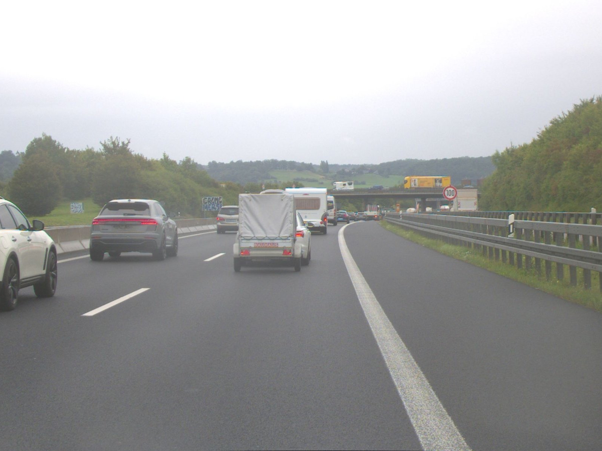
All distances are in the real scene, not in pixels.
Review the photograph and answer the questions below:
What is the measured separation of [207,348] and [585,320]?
5.85 metres

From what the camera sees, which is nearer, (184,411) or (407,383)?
(184,411)

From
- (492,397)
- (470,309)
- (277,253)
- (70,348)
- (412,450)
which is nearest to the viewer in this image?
(412,450)

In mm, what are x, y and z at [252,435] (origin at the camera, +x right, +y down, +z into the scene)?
(-320, 1376, 8500)

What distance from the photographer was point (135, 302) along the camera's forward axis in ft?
65.6

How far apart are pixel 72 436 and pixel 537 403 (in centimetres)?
362

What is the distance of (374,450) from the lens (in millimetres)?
8104

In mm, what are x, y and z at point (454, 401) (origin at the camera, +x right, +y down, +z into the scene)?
(1196, 1363, 10044)

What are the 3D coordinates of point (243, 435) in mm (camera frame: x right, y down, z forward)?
(-378, 1368, 8440)

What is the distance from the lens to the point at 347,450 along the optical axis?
26.3 feet

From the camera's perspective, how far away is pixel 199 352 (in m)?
13.2

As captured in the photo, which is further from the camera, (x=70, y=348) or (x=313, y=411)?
(x=70, y=348)

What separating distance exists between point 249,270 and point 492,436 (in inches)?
823

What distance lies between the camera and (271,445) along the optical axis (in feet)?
26.7

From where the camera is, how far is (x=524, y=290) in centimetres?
2312

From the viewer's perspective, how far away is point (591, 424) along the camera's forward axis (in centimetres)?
898

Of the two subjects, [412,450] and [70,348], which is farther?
[70,348]

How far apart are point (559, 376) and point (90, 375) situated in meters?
4.13

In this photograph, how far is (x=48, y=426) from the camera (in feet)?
29.3

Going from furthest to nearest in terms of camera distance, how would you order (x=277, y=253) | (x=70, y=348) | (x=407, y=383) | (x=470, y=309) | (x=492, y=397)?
(x=277, y=253)
(x=470, y=309)
(x=70, y=348)
(x=407, y=383)
(x=492, y=397)

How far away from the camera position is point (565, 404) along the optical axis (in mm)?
9768

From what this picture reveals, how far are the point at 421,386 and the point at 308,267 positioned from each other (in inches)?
726

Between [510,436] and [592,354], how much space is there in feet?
16.7
